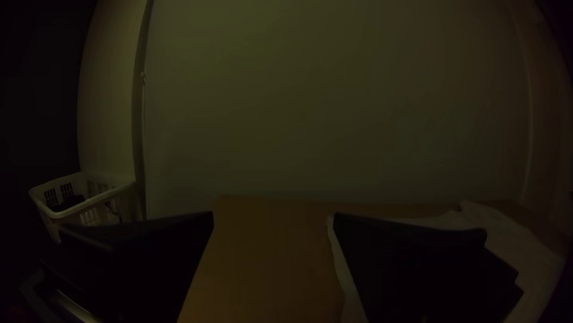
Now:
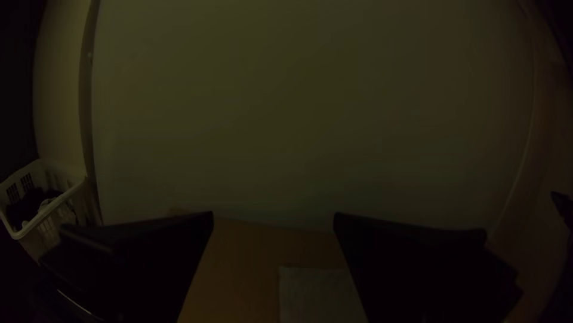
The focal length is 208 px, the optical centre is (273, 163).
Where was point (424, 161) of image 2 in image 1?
[434, 124]
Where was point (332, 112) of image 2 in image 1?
[350, 90]
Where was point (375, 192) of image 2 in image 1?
[399, 157]
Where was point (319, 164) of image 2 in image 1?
[347, 134]
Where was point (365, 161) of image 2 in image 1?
[384, 128]
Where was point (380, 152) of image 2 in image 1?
[395, 119]
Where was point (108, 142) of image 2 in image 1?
[161, 136]
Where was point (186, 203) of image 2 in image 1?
[235, 183]
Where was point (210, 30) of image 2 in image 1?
[250, 39]
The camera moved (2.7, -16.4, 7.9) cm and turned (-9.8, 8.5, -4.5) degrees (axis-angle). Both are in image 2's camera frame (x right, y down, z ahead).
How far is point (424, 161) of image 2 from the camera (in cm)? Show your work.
Match in image 1: (434, 124)
Lens distortion: too large to triangulate
Depth ≈ 45.0 cm
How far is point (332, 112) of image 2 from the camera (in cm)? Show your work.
Match in image 1: (350, 90)
Lens distortion: too large to triangulate
Depth ≈ 41.9 cm
